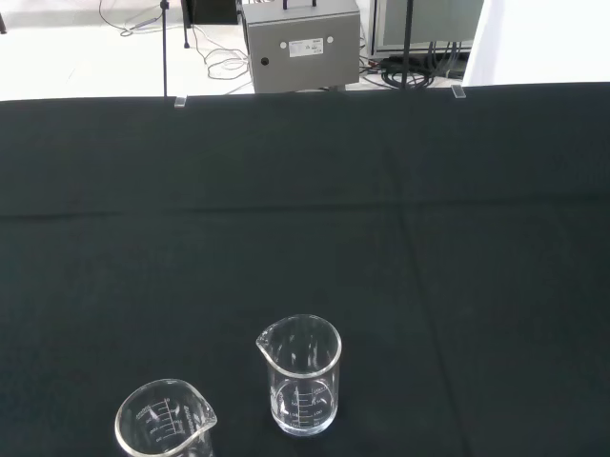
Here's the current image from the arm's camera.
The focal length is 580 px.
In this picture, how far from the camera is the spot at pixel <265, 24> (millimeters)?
1867
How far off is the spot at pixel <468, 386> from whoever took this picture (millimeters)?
582
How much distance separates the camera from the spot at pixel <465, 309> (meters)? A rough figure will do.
0.66
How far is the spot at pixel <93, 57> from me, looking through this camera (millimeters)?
2595
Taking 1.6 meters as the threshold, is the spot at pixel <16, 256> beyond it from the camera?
no
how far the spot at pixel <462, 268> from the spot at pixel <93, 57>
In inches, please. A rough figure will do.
92
